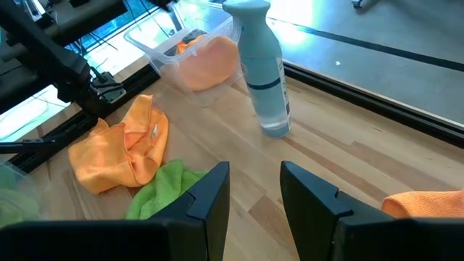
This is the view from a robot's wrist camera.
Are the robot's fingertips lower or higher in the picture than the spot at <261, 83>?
In the picture, the robot's fingertips appear lower than the spot at <261, 83>.
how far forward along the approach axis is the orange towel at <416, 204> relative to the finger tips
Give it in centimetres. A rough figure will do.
Approx. 14 cm.
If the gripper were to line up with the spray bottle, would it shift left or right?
Confirmed: right.
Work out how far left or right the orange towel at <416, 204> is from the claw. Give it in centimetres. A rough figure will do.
About 21 cm to the right, I think.
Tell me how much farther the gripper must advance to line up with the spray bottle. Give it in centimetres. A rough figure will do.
22 cm in the pointing direction.
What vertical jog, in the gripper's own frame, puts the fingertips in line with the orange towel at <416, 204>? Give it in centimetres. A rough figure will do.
Go 13 cm down.
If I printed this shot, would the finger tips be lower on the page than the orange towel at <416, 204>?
No.
